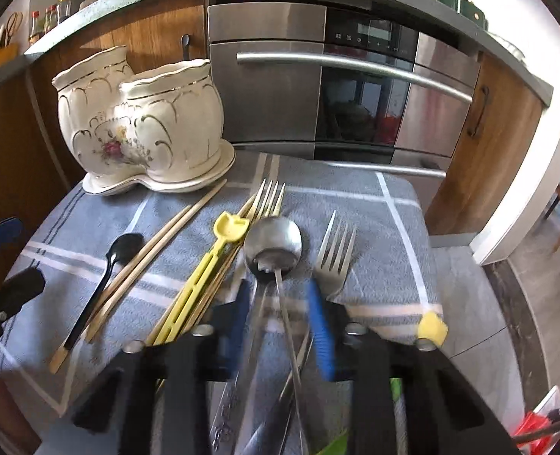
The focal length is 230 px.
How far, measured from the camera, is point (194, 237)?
0.178m

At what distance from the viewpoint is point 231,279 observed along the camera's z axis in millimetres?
153

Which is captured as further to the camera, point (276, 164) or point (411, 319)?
point (276, 164)

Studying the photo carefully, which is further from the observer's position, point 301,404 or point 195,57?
point 195,57

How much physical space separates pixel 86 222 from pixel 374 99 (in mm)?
513

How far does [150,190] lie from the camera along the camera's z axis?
8.58 inches

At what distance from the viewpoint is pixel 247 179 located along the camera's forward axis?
0.229 metres

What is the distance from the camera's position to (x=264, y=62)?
305mm

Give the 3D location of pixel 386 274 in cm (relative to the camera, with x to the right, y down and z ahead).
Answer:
(7.8, 3.4, 15.6)

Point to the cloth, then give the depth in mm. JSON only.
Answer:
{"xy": [386, 224], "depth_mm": 190}

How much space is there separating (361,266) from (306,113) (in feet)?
1.165

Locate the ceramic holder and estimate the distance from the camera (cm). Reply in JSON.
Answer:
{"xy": [140, 125], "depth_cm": 14.0}

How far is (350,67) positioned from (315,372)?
1.349ft

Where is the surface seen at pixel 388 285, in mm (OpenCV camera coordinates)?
(78, 41, 150)

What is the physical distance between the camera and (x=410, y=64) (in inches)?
12.83

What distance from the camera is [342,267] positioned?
6.33 inches

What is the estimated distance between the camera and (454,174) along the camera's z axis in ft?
1.721

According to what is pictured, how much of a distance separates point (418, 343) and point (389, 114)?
48.4cm

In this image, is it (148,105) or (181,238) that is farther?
(181,238)
